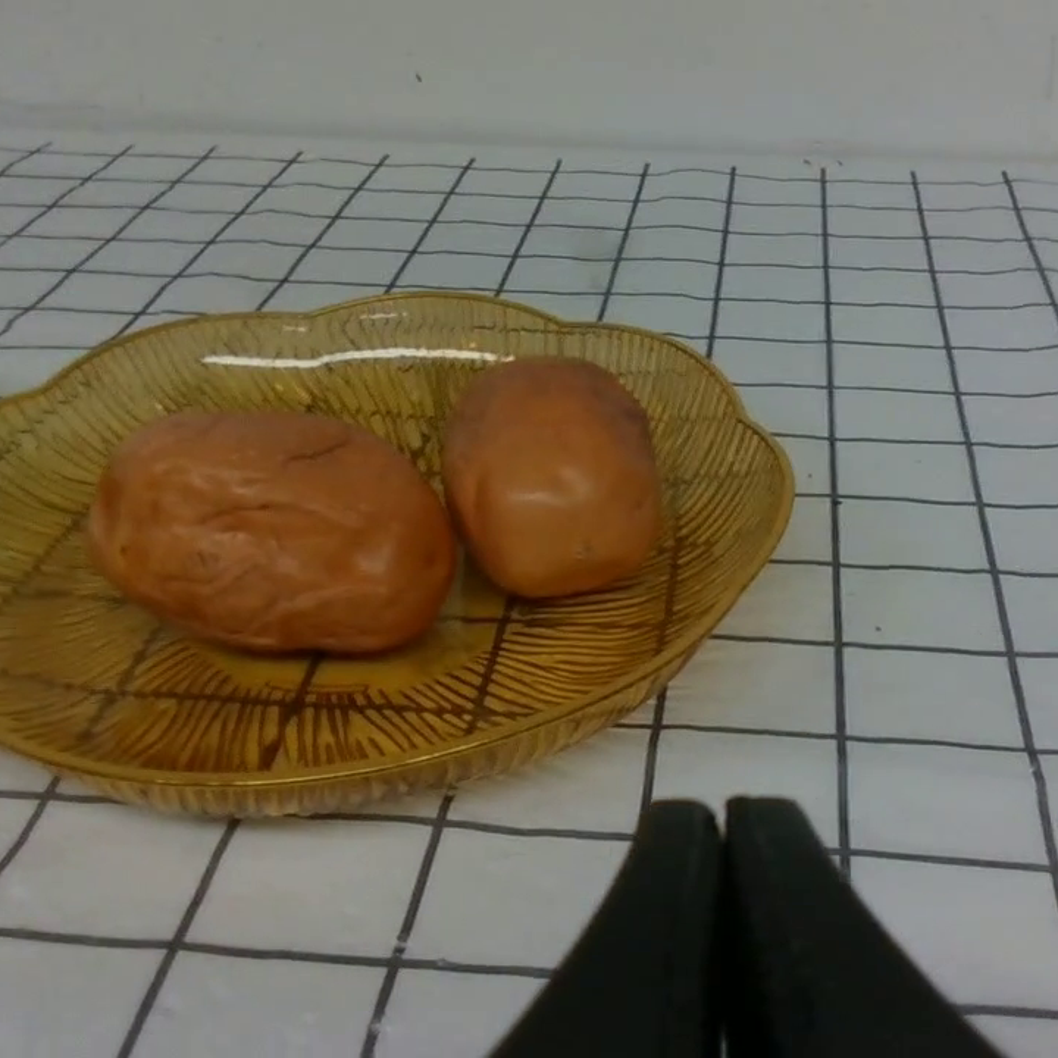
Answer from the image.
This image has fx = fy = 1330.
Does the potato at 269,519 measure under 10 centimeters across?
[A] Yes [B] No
[A]

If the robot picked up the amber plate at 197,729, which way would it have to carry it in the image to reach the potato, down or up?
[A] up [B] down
[A]

